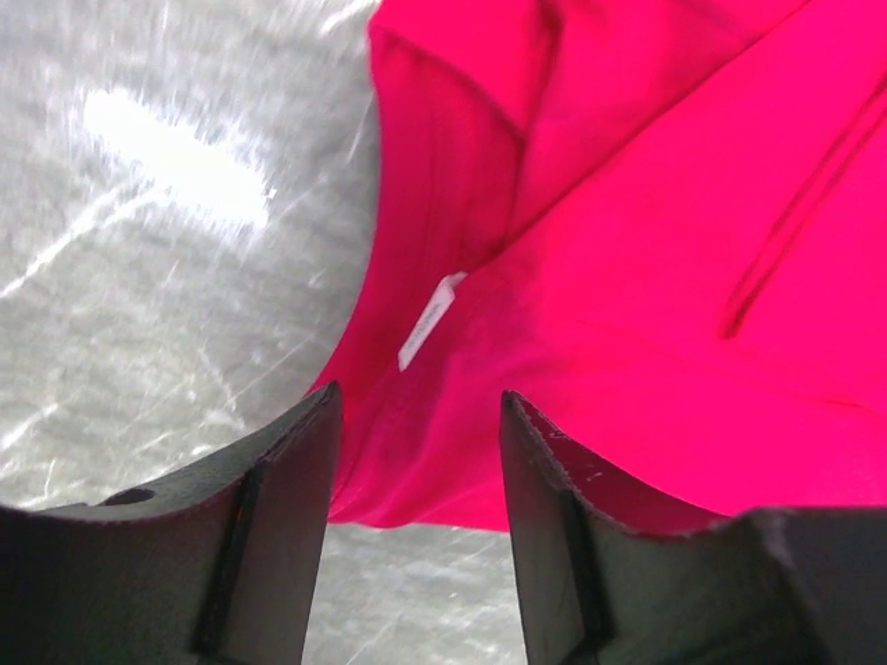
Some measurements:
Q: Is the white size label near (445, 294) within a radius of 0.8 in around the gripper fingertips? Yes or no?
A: No.
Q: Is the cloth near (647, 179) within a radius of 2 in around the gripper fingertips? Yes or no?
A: No.
